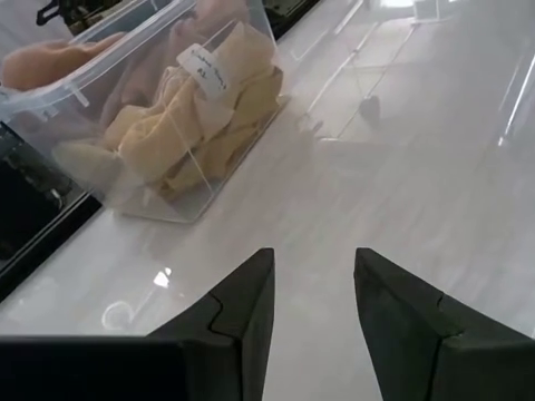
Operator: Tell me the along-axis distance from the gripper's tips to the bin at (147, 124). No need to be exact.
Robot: I'd say 0.19 meters.
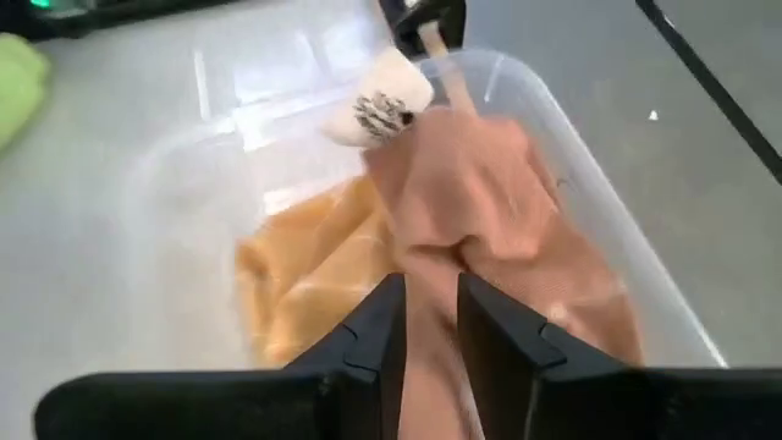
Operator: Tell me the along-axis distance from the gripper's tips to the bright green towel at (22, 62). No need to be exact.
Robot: I'd say 0.26 meters.
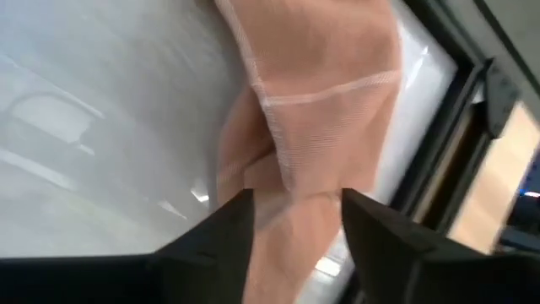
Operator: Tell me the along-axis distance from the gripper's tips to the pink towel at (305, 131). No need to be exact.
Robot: I'd say 0.05 meters.
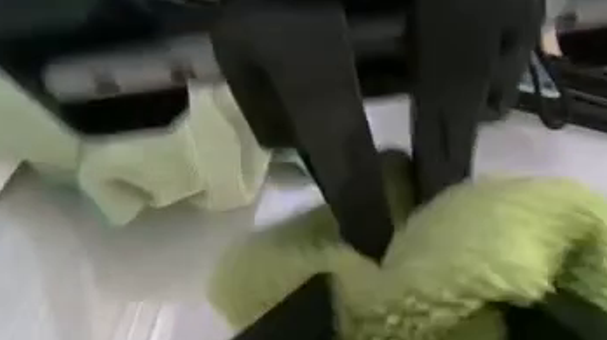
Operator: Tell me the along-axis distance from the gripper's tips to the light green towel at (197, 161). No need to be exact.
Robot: I'd say 0.16 meters.
